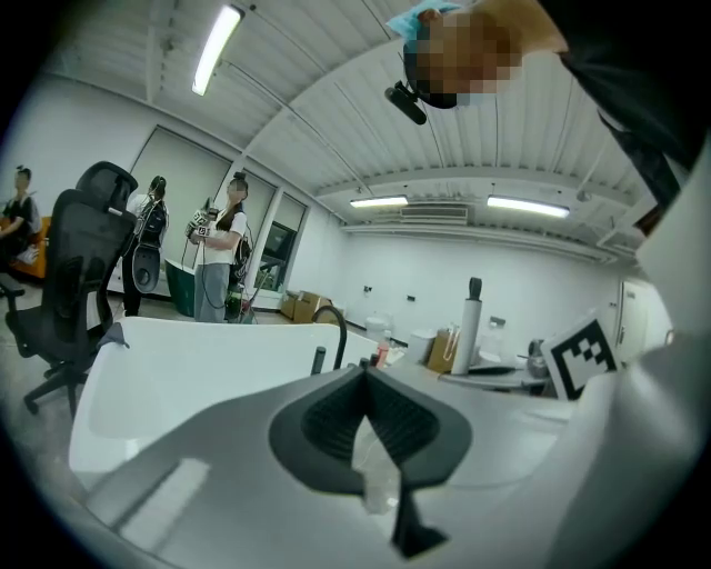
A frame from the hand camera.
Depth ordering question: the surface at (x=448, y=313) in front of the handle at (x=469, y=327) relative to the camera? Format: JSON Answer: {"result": false}
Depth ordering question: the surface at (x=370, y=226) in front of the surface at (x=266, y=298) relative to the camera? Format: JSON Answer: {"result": false}
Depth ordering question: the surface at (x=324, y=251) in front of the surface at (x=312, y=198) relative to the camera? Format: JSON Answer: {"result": false}
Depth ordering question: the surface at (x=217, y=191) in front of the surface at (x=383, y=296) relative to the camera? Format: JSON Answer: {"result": true}
